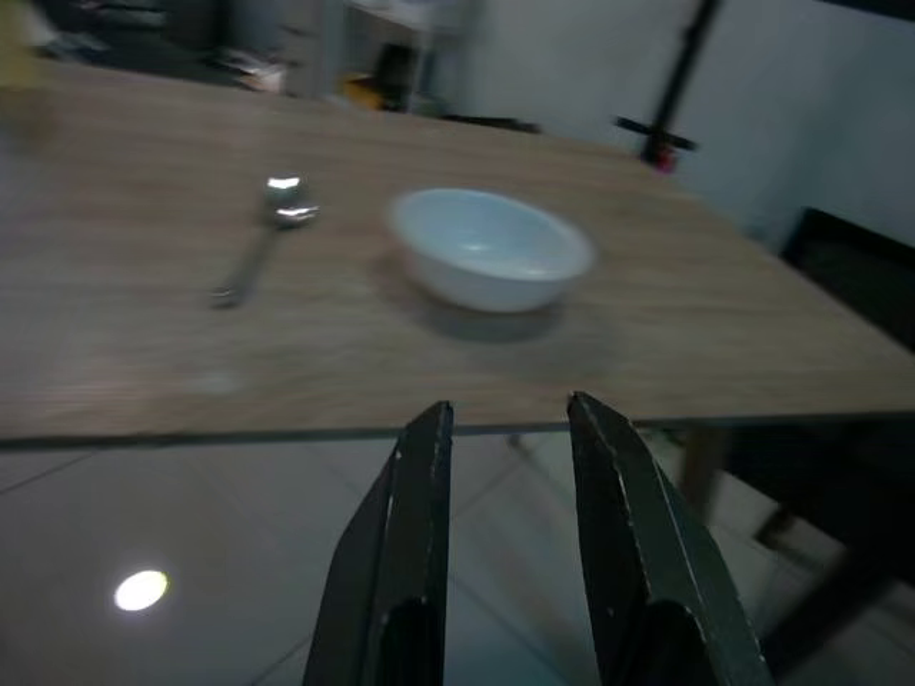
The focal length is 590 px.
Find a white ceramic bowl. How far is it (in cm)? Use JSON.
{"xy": [491, 253], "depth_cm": 47.1}
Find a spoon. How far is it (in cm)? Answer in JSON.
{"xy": [290, 210], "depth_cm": 46.5}
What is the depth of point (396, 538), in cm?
7.3
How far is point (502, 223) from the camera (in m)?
0.47
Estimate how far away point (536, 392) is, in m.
0.35
